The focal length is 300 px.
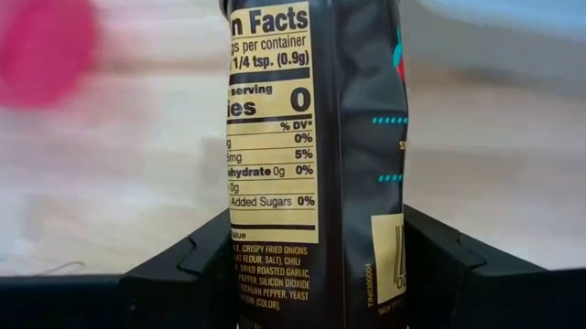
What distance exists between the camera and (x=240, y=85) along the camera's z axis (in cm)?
7.3

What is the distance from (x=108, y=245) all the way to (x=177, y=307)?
0.609ft

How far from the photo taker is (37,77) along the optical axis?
221 mm

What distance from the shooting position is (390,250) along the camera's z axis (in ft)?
0.234

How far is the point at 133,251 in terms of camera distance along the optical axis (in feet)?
0.639

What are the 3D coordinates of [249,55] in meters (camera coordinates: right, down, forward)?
(-0.010, -0.026, 0.072)

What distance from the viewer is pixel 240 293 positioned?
7.5cm

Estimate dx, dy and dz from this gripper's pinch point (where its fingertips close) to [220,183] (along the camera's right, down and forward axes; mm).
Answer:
(-55, -6, 78)

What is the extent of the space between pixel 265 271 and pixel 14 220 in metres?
0.243

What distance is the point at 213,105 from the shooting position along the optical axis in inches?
7.59

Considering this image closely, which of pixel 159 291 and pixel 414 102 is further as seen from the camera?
pixel 414 102

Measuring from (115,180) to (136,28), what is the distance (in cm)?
10.8

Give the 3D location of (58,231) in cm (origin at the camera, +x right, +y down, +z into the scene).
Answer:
(-16.3, 4.8, 20.7)

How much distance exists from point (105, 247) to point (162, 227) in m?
0.045

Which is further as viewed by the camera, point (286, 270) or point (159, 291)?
point (286, 270)

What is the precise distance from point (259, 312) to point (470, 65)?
0.168 meters

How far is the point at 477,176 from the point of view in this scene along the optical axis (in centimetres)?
16.0

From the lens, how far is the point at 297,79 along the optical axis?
0.070 m

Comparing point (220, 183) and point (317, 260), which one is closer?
point (317, 260)

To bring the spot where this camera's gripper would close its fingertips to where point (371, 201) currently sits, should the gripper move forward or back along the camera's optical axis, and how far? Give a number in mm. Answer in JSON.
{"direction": "back", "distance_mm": 39}

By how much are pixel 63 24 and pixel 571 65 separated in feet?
1.075

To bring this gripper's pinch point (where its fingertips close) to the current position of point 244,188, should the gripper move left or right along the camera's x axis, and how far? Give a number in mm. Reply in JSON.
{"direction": "left", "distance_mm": 22}

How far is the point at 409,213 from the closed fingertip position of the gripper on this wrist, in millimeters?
33

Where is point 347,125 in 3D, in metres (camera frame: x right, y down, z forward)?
(0.013, -0.009, 0.070)

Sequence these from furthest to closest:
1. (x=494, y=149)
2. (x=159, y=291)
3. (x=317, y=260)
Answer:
(x=494, y=149) → (x=317, y=260) → (x=159, y=291)

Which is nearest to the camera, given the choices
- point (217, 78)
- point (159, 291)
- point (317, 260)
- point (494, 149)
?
point (159, 291)

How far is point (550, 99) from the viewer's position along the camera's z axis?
15.6 centimetres
